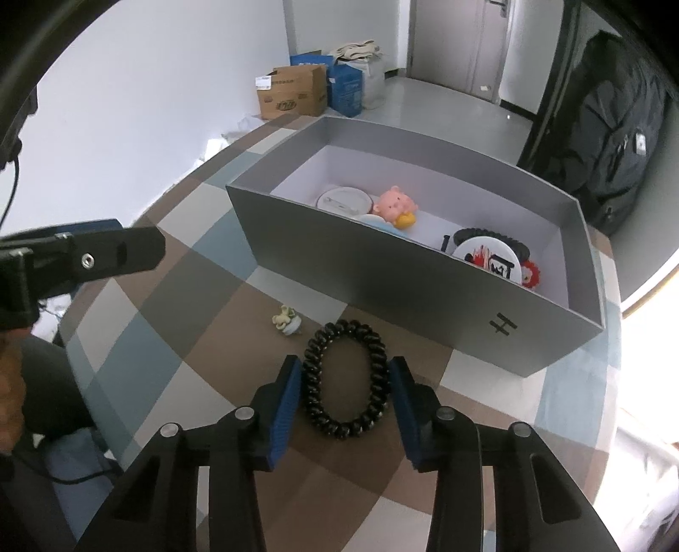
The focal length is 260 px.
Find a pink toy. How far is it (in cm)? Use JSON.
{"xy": [394, 206], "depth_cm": 15.8}
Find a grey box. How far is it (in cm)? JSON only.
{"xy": [441, 297], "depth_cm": 10.1}
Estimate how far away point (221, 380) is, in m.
0.12
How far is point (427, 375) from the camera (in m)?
0.12
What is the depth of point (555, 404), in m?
0.11
